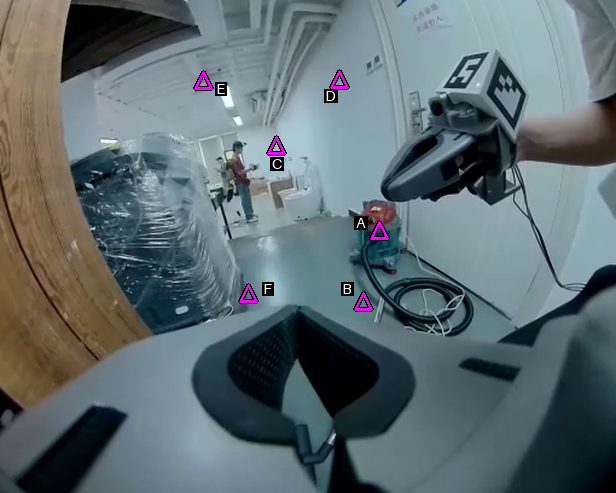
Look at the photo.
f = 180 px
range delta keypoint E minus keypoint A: 0.78 m
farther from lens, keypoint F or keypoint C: keypoint C
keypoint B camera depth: 1.10 m
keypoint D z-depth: 1.44 m
